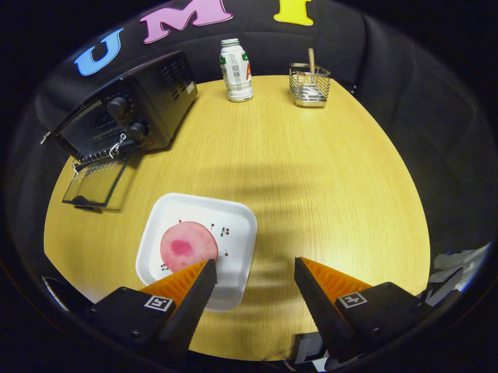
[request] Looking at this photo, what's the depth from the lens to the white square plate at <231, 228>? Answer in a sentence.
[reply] The white square plate at <231, 228> sits about 7.9 in away.
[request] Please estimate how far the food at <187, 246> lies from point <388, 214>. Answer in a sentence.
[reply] It's about 10.9 in.
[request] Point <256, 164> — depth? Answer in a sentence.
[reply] I'd say 10.0 in.
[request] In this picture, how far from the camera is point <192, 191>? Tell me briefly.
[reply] Looks like 9.5 in.
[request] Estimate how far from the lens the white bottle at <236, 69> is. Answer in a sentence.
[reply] It's roughly 11.1 in from the lens.
